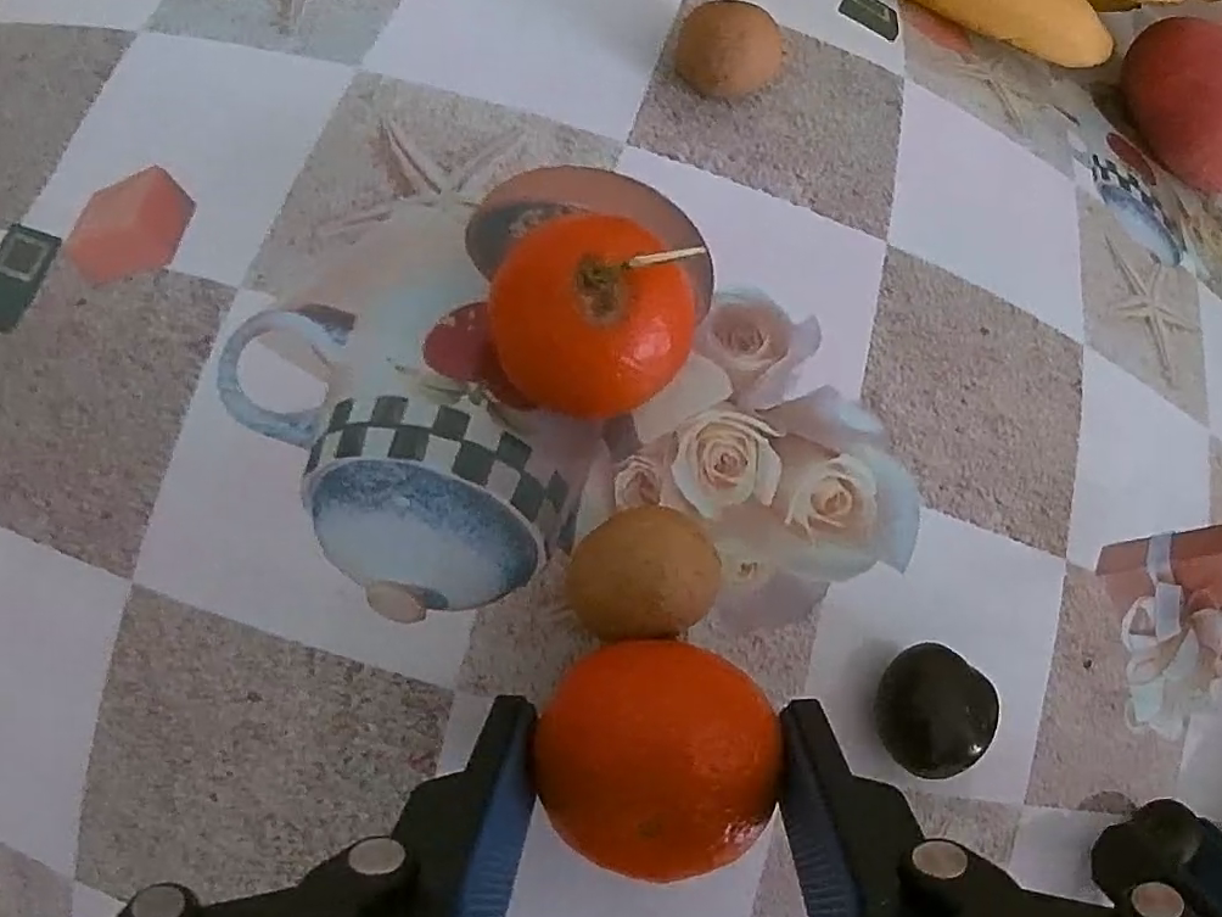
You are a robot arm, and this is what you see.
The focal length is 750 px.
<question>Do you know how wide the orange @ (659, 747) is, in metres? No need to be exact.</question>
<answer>0.04 m</answer>
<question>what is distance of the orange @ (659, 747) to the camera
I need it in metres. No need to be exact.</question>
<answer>0.10 m</answer>
